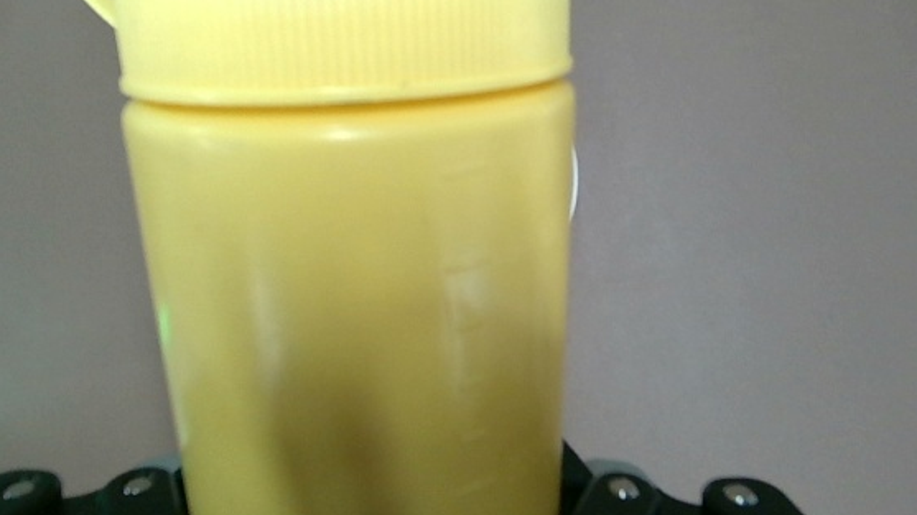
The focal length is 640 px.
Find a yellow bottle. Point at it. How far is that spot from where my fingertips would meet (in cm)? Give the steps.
Where the fingertips would meet: pixel (406, 418), depth ≈ 16.4 cm
Yellow bottle: pixel (343, 23), depth ≈ 6.5 cm
Forward = object depth − fingertip depth = 6.5 − 16.4 = -9.9 cm
Right of the fingertips ≈ 0.0 cm
Down from the fingertips ≈ -7.6 cm
Distance = √(forward² + right² + down²) = √((-9.9)² + 0.0² + (-7.6)²) = 12.5 cm
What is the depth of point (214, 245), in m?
0.07
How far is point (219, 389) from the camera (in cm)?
7.9
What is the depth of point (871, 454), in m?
0.41
